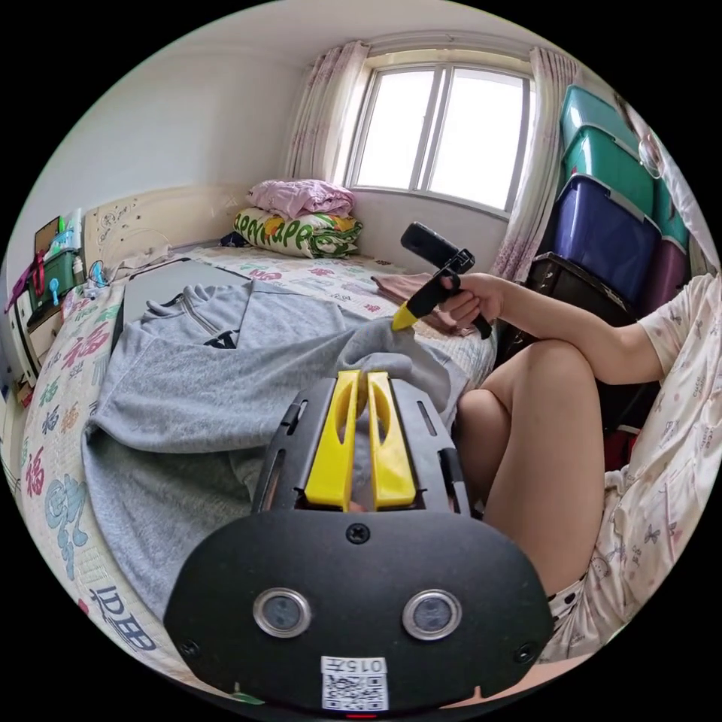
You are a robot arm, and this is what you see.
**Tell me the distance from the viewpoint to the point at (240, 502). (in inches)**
Approximately 7.5 in

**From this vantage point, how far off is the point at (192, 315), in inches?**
Approximately 19.2 in

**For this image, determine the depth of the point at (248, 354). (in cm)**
Approximately 39.1 cm

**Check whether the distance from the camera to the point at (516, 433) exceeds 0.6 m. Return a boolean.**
False

